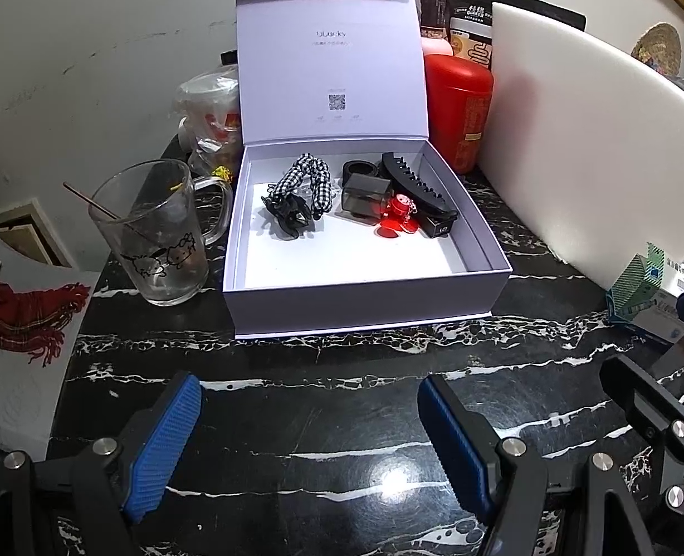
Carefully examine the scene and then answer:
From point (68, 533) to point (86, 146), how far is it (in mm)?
700

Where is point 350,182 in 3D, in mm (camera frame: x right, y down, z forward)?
(10, -102, 356)

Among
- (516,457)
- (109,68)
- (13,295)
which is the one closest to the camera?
(516,457)

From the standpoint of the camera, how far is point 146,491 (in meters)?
0.06

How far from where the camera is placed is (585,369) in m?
0.25

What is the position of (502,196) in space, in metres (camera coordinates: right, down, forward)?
(0.215, -0.107, 0.413)

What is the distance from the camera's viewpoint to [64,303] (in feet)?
1.93

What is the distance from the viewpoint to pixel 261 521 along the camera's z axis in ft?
0.57

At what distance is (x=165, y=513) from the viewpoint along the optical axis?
0.17 m

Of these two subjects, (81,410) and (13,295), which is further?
(13,295)

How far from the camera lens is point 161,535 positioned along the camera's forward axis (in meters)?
0.16

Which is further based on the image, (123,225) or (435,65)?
(435,65)

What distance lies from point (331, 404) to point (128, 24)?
65.5 centimetres

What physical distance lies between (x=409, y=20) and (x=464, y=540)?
522 mm

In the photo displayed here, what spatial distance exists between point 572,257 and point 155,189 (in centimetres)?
44.6

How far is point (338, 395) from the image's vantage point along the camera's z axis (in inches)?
9.46

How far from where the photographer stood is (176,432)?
0.09 m

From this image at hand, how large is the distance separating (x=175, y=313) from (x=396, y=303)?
19.3cm

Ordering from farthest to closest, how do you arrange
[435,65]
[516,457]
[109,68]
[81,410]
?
[109,68] > [435,65] > [81,410] > [516,457]

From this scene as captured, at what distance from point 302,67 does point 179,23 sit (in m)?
0.29

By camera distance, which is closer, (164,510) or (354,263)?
(164,510)

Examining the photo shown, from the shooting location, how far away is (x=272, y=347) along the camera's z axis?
264 mm

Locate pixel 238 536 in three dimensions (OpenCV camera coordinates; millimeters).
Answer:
(-62, 166, 166)
